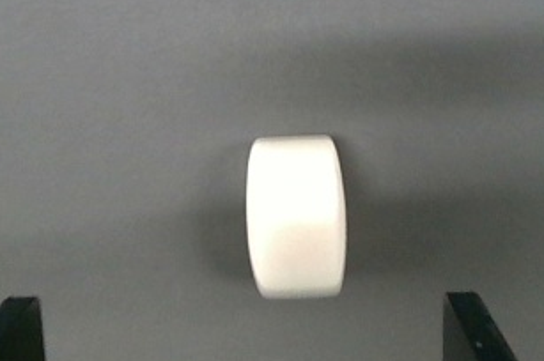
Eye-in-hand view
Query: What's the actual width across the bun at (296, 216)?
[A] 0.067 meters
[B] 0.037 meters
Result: [B] 0.037 meters
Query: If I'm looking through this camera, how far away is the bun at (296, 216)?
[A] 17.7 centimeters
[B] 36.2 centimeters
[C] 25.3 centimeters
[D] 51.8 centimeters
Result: [C] 25.3 centimeters
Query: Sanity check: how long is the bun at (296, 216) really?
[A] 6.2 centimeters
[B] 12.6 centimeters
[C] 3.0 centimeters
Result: [A] 6.2 centimeters
